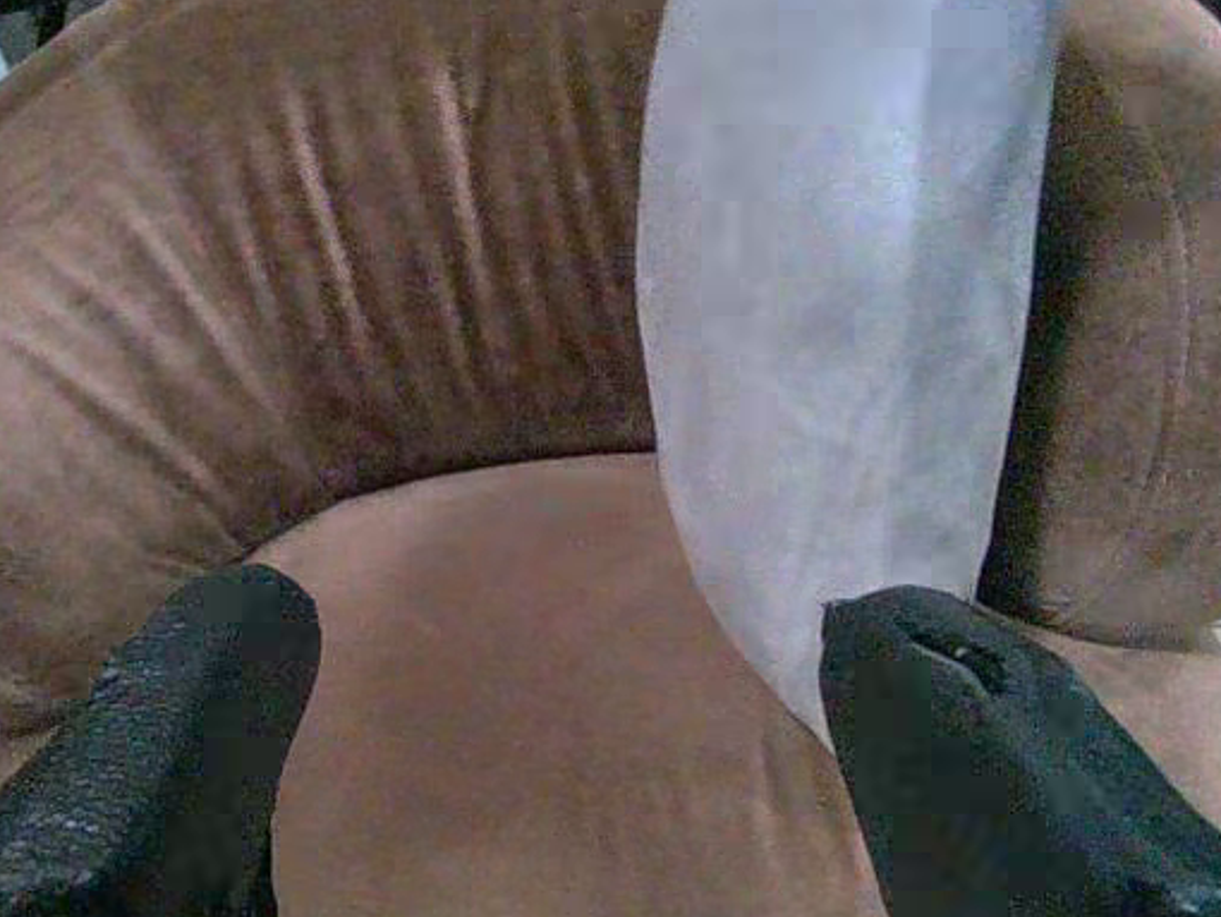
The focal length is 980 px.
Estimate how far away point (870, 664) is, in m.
0.091
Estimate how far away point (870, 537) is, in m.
0.432
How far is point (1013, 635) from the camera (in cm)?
8.3
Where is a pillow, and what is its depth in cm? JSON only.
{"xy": [846, 140], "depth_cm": 37.4}
